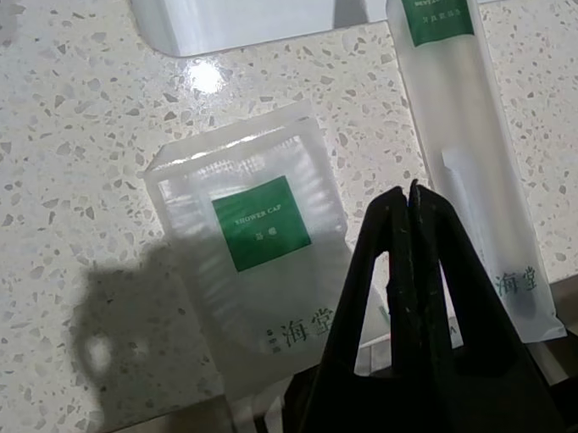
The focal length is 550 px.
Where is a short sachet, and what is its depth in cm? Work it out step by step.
Pixel: (252, 228)
Edge pixels: (184, 279), (345, 217)
Apparent size = √((345 − 184)² + (279 − 217)²) = 173 px
Physical size ≈ 6.3 cm
Distance = focal length × physical size ÷ apparent size = 550 × 6.3 ÷ 173 = 20.0 cm
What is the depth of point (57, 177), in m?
0.20
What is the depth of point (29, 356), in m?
0.19
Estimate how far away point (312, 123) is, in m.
0.21
